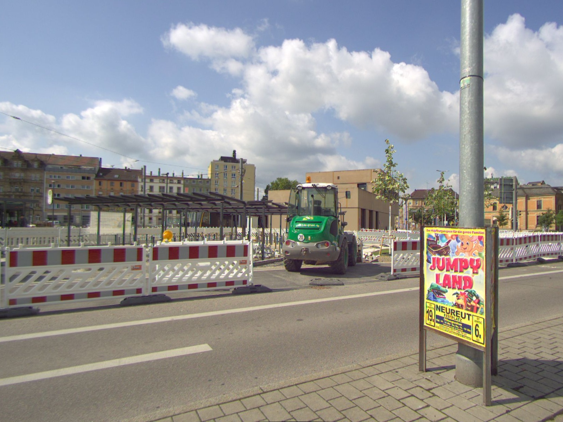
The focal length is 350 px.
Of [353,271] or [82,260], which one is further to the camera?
[353,271]

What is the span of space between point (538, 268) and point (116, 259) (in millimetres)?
12333

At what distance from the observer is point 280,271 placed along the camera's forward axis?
10318 mm

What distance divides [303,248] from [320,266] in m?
1.79

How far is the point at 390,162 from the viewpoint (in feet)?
60.6

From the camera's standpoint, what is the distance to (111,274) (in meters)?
10.9

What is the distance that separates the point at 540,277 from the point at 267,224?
87.1ft

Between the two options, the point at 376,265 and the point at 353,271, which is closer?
the point at 353,271

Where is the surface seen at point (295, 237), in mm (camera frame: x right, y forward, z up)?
(403, 9913, -727)

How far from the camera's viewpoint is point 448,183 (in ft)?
109

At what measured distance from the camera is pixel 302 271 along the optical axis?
33.8 feet

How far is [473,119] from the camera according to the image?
9.25 feet

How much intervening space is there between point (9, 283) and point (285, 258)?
6.59 metres

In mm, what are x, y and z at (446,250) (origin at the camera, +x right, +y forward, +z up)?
(1348, 2759, -313)

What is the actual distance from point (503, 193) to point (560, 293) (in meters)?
30.7

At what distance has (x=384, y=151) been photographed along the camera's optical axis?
1854 centimetres

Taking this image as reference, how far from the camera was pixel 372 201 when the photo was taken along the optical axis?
35.8 metres

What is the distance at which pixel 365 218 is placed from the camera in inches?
1309

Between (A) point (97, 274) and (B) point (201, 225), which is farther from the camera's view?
(B) point (201, 225)

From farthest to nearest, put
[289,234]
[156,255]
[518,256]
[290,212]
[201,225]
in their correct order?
[201,225] > [518,256] > [290,212] > [289,234] > [156,255]

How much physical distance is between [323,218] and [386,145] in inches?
408

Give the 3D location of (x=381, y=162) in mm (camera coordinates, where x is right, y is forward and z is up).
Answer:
(5379, 18326, 2496)

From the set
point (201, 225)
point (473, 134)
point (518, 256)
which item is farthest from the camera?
point (201, 225)
